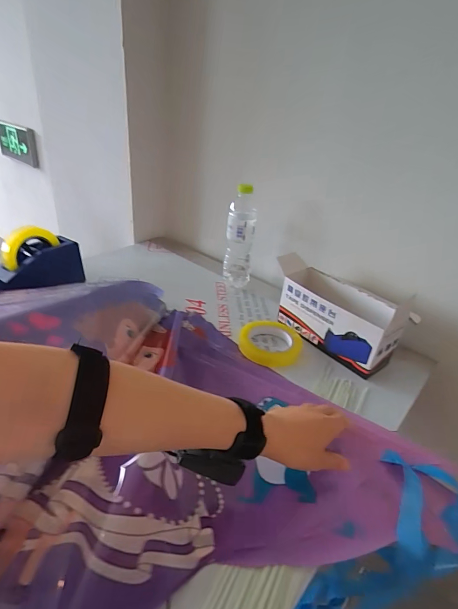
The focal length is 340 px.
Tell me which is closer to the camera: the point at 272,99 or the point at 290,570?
the point at 290,570

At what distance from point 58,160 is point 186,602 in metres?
1.763

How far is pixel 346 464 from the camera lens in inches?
15.61

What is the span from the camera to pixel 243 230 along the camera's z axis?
2.362ft

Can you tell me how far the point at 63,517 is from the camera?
1.111 ft

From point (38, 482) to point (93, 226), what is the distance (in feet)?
5.065

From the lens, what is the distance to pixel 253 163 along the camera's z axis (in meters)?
0.637

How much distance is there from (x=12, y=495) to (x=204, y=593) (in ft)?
0.691

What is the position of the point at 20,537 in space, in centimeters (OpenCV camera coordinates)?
(-20.4, 22.8, 32.0)

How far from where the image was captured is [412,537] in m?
0.367

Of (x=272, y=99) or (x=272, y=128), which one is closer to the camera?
(x=272, y=99)

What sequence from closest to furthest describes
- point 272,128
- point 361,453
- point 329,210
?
point 361,453 < point 272,128 < point 329,210

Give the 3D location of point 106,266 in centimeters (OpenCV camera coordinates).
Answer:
(-30.5, -9.5, 84.3)

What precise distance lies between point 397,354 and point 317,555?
0.432 meters

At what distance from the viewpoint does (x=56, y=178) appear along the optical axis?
1.628 metres

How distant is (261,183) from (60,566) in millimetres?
651

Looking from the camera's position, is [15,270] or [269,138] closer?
[269,138]

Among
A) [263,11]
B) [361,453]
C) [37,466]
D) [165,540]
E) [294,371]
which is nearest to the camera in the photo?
[263,11]

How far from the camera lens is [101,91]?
1130 millimetres

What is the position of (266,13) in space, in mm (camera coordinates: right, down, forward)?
(28, -219, 266)

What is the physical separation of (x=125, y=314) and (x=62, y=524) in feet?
1.013

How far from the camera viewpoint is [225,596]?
298 millimetres

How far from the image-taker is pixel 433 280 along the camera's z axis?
97.0 centimetres
